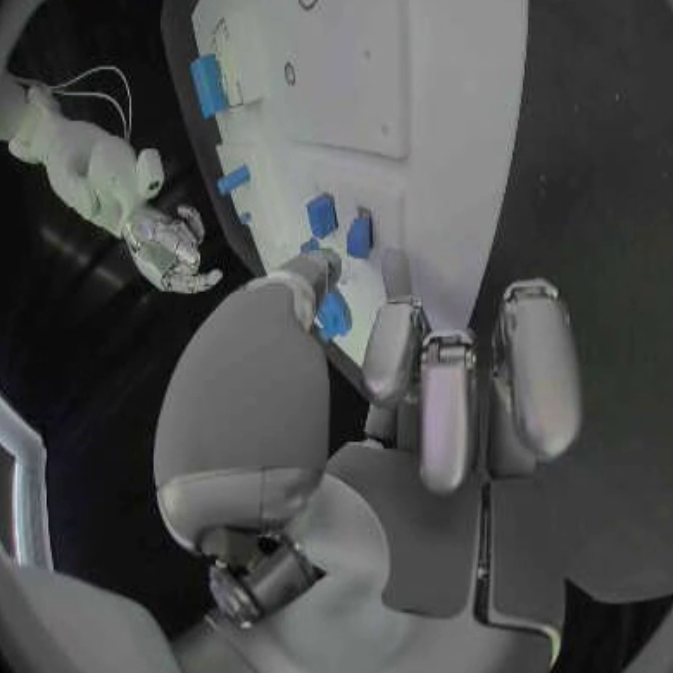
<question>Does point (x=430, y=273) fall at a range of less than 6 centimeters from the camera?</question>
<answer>no</answer>
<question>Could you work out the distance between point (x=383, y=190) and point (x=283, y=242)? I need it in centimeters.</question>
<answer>roughly 19.9 centimeters</answer>
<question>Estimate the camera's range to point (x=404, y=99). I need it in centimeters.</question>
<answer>roughly 8.0 centimeters</answer>
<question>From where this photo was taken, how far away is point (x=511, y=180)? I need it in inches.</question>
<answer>roughly 2.7 inches</answer>
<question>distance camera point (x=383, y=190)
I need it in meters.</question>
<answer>roughly 0.118 meters</answer>
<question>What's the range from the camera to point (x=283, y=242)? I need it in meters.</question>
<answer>roughly 0.290 meters</answer>
